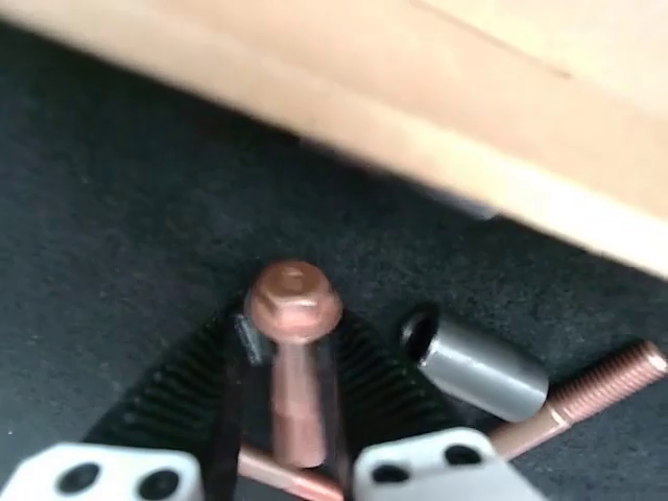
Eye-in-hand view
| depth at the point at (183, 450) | 8.1 cm |
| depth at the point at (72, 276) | 13.1 cm |
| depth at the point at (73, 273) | 13.1 cm |
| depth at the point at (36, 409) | 18.6 cm |
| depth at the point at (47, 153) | 10.7 cm |
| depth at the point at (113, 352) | 15.0 cm |
